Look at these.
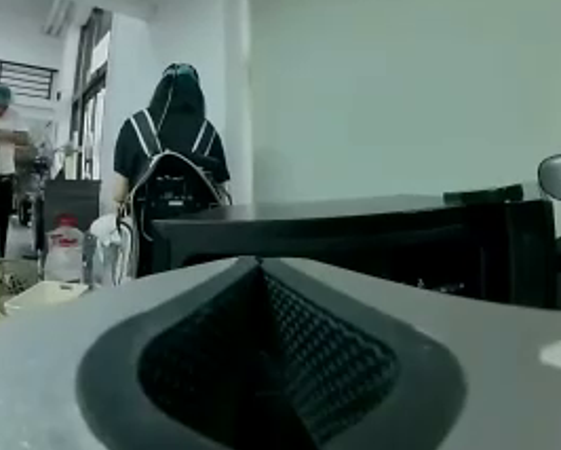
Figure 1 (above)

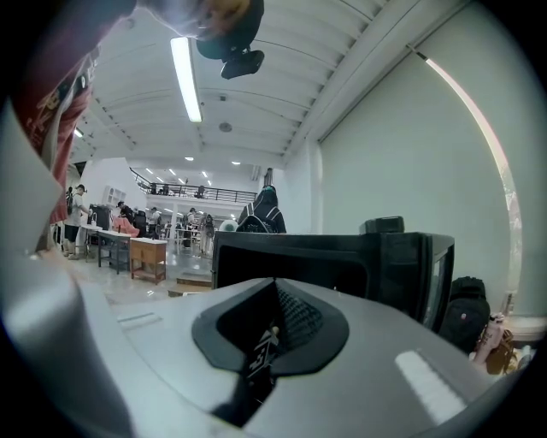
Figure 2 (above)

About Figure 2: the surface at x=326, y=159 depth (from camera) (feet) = 5.8
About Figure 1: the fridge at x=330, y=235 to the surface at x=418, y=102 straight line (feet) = 3.8
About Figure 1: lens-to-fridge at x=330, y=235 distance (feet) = 1.1
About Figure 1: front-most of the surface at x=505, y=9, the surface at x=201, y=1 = surface at x=505, y=9
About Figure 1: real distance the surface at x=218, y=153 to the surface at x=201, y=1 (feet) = 4.7
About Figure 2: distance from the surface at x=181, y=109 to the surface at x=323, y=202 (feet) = 9.1
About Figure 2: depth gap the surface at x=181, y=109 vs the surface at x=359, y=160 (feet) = 1.1
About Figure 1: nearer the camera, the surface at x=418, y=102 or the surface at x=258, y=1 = surface at x=418, y=102
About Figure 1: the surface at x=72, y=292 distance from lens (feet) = 4.1
